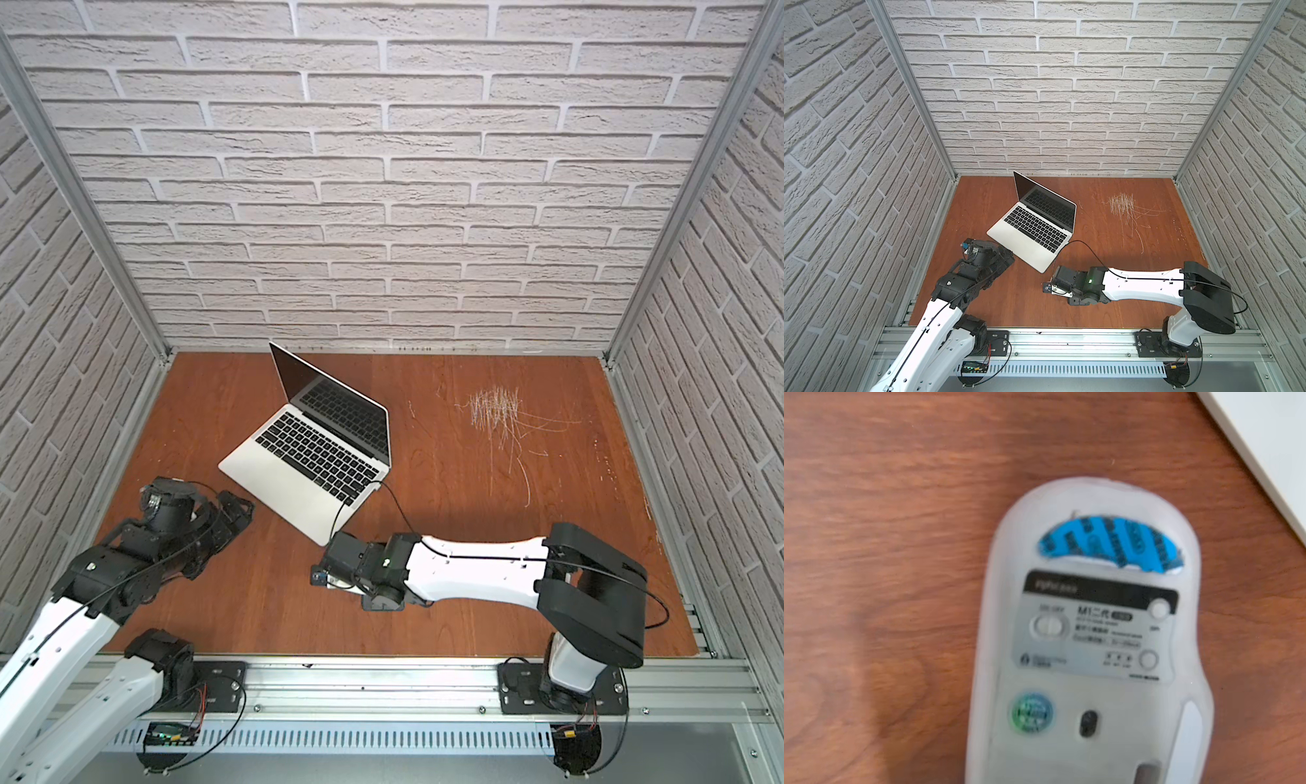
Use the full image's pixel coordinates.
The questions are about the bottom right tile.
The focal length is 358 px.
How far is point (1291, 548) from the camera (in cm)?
15.3
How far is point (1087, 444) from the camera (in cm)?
10.7
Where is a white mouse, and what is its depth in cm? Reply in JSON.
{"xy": [1087, 693], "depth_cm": 9.5}
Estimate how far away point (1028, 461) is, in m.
0.102
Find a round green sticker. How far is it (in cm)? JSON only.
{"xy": [1032, 713], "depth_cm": 9.4}
